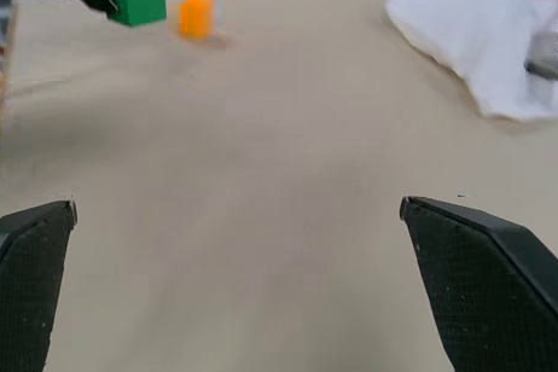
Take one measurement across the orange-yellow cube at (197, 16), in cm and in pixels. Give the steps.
Physical size ≈ 3.8 cm
Endpoints: (181, 16), (214, 16)
Size in pixels = 214 - 181 = 33 px
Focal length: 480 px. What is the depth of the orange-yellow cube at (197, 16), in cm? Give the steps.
Depth = focal length · physical size / size in pixels = 480 · 3.8 / 33 = 55.3 cm
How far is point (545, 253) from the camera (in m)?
0.070
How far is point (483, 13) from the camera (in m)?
0.490
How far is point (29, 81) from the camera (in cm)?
43.5
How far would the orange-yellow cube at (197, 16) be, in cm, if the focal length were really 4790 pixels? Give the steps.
Depth = focal length · physical size / size in pixels = 4790 · 3.8 / 33 = 551.6 cm
